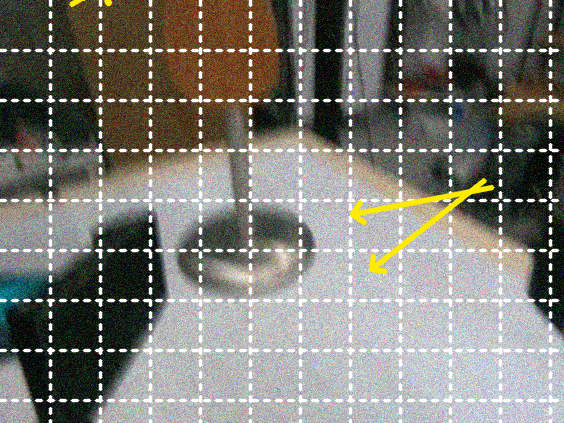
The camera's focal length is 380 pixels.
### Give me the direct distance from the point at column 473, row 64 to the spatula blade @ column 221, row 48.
Roughly 317.5 cm

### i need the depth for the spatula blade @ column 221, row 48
Roughly 26.0 cm

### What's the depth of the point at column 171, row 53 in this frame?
Roughly 25.9 cm

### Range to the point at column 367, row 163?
Roughly 207.4 cm

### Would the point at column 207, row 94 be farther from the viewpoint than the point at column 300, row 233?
No

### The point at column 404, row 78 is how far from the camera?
Roughly 271.2 cm

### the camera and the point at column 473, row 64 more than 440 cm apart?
No

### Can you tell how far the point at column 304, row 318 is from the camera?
Roughly 33.6 cm

